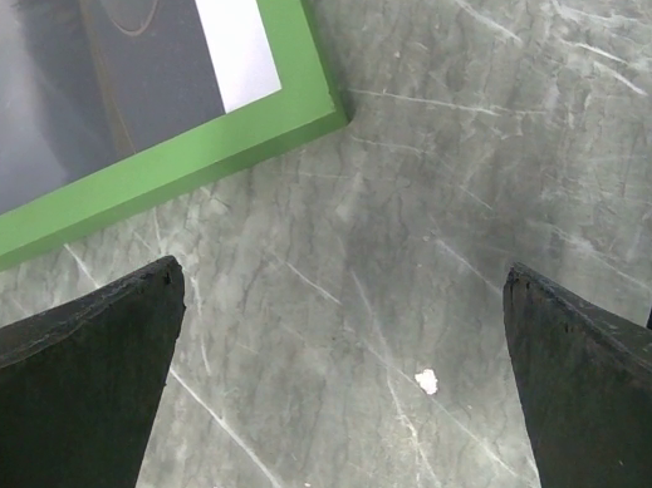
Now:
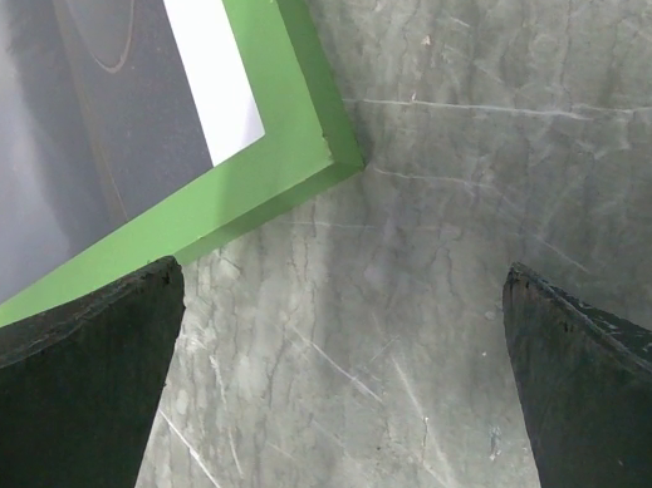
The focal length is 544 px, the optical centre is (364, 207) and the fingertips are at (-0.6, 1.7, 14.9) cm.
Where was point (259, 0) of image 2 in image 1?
out of view
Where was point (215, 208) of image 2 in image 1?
[221, 145]
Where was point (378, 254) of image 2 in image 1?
[347, 196]
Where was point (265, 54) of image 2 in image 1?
[286, 31]
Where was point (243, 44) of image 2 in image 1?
[268, 22]
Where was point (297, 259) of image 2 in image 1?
[280, 199]
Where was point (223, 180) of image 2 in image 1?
[233, 123]
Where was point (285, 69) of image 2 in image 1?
[302, 44]
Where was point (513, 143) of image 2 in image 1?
[450, 126]
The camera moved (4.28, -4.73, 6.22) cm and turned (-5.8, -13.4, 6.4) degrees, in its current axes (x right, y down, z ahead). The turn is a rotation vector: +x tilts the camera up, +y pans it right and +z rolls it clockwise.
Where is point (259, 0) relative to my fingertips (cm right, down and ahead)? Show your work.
In image 1: out of view, so can't triangulate
Estimated depth ≈ 18.1 cm
Right of the camera = (x - centre x) · depth / focal length = (259 - 364) · 18.1 / 544 = -3.5 cm
Down from the camera = (y - centre y) · depth / focal length = (0 - 207) · 18.1 / 544 = -6.9 cm
Offset = (right, down, depth) - fingertips = (-3.5, -6.9, 18.1) - (-0.6, 1.7, 14.9) = (-2.9, -8.6, 3.2) cm
Between the fingers? no
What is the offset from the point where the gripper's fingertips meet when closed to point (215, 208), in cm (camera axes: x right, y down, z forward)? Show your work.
In image 1: (221, 145)
Lens distortion: small
Corrected for the turn = (221, 145) rotated by (5.8, 13.4, -6.4) degrees = (341, 100)
Parallax in x = 341 - 215 = 126 px
Pixels from centre = 341 - 364 = -23 px
Depth = (focal length · move right - pixels from centre · move ahead) / parallax = (544 · 4.28 - (-23) · 6.22) / 126 = (2328.32 - (-143.06)) / 126 = 2471.38 / 126 = 19.6 cm
Right of the camera = (x - centre x) · depth / focal length = (215 - 364) · 19.6 / 544 = -5.4 cm
Down from the camera = (y - centre y) · depth / focal length = (208 - 207) · 19.6 / 544 = 0.0 cm
Offset = (right, down, depth) - fingertips = (-5.4, 0.0, 19.6) - (-0.6, 1.7, 14.9) = (-4.8, -1.7, 4.7) cm
Between the fingers? no
